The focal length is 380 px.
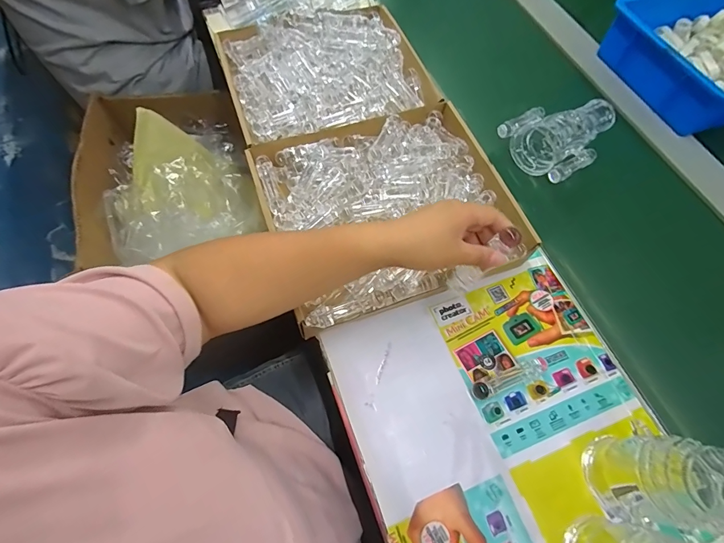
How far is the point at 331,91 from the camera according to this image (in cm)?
59.1

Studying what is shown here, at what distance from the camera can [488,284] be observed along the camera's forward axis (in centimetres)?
50.9

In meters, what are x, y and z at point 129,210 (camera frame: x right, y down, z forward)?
(-0.390, -0.102, 0.639)

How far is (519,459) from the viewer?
415 mm

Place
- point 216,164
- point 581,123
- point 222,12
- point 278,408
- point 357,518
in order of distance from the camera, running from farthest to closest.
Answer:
point 216,164
point 222,12
point 581,123
point 278,408
point 357,518

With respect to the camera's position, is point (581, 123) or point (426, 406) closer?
point (426, 406)

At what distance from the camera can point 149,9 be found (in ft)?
2.529

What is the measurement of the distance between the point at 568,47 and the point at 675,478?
0.884m

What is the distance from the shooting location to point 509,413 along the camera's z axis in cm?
43.8

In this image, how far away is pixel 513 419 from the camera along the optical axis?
1.428 ft

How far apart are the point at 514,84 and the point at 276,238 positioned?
32.22 inches

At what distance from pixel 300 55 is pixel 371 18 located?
0.552 feet

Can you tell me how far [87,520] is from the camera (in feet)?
0.653

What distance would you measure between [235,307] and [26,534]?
218 millimetres

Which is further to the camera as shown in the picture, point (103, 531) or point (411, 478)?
point (411, 478)

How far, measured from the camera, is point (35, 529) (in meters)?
0.182

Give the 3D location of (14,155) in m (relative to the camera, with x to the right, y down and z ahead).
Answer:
(-1.399, -0.466, 1.534)

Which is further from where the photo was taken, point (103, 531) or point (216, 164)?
point (216, 164)

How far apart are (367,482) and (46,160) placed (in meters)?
1.772

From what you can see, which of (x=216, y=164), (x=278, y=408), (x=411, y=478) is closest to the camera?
(x=411, y=478)

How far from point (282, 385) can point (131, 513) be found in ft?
1.060

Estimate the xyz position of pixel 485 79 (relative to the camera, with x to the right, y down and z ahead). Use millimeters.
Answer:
(317, -491, 977)

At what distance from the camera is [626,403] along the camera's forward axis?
44.6cm
